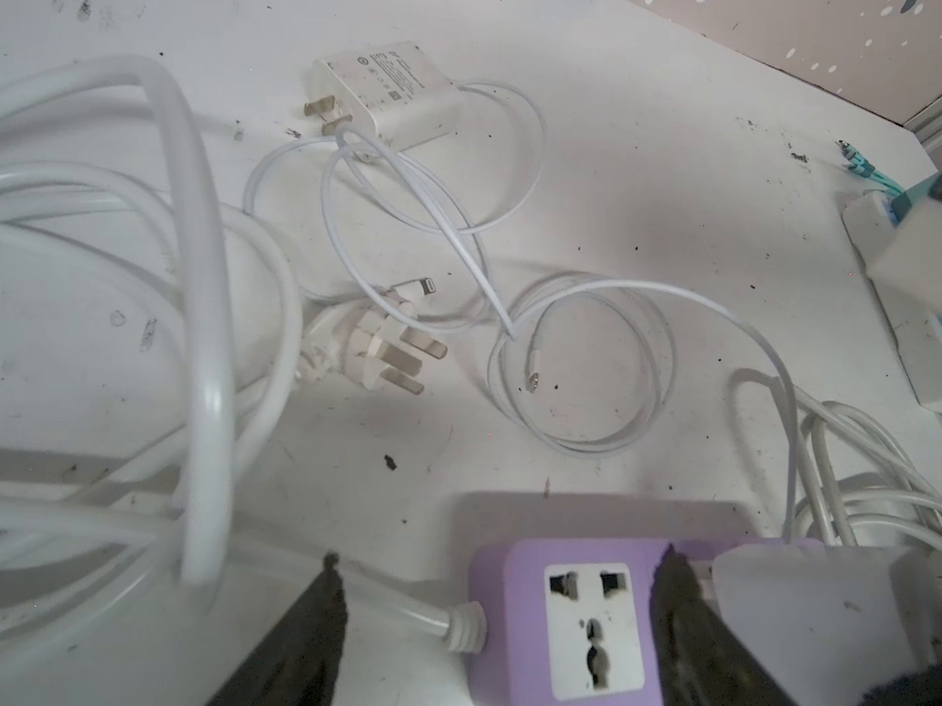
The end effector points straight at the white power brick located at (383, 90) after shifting 0.050 m left and 0.086 m up.
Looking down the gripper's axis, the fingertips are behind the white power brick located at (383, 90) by 0.177 m.
